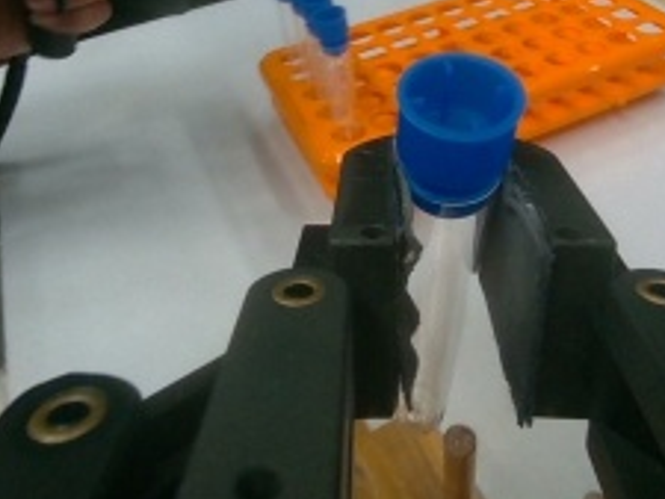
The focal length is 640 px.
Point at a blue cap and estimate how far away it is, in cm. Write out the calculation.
Pixel: (462, 93)
Edges: (461, 54), (461, 214)
Apparent span = 214 - 54 = 160 px
Actual span ≈ 2.0 cm
Depth = focal length * actual span / apparent span = 640 * 2.0 / 160 = 8.0 cm
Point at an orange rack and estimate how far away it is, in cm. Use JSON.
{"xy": [583, 39], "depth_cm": 38.7}
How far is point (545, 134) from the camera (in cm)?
39.7
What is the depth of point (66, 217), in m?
0.381
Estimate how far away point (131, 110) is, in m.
0.465
